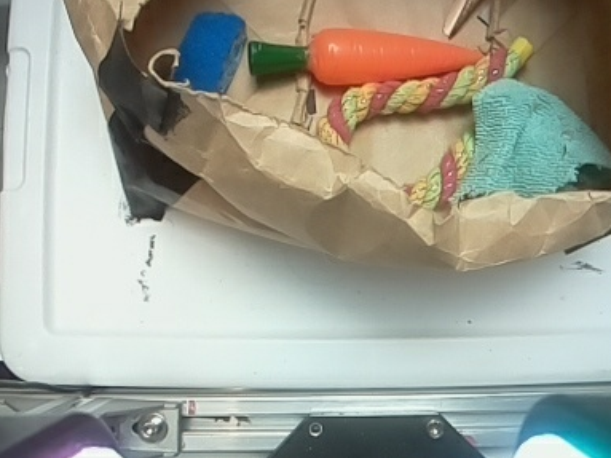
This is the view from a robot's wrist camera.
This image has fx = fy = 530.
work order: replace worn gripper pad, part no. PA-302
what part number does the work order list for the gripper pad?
the work order lists part number PA-302.
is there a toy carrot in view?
yes, an orange one
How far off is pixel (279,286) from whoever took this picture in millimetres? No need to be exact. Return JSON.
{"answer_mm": 278}
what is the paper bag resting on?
it's on a white plastic surface that looks like a lid or tray.
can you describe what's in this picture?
an open brown paper bag on a white plastic surface holds a plastic carrot, a colorful twisted rope, a blue sponge-like block and a teal cloth, with metal framing along the bottom.
